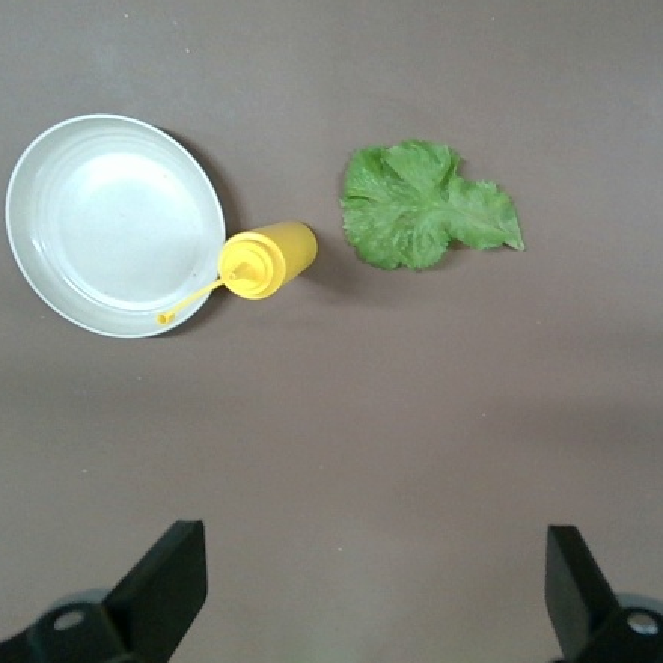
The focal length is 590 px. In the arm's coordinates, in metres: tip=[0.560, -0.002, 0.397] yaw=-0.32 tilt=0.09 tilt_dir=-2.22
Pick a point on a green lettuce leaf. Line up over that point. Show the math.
Green lettuce leaf: at (407, 202)
Spot straight below the gripper: (416, 304)
Error right in the image ≈ -0.006 m
Error up in the image ≈ 0.095 m
Image right, in the arm's axes = (cos(yaw), sin(yaw)) = (cos(-0.32), sin(-0.32)) = (0.949, -0.315)
Image up, in the arm's axes = (-sin(yaw), cos(yaw)) = (0.315, 0.949)
Move = error right × image right + error up × image up = -0.006 × (0.949, -0.315) + 0.095 × (0.315, 0.949) = (0.024, 0.092) m
New position = tip + move = (0.560, -0.002) + (0.024, 0.092) = (0.584, 0.090) m
Distance to move = √(0.024² + 0.092²) = 0.095 m
Already lined up (within 0.02 m)? 0.095 ≥ 0.02, so no
